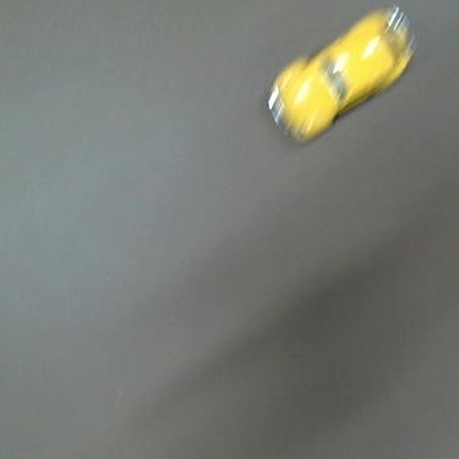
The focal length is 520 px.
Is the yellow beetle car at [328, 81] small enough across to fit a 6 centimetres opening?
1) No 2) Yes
2) Yes
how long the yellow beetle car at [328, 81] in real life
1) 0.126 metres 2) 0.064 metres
1) 0.126 metres
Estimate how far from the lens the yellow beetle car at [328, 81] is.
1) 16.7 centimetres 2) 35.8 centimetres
2) 35.8 centimetres
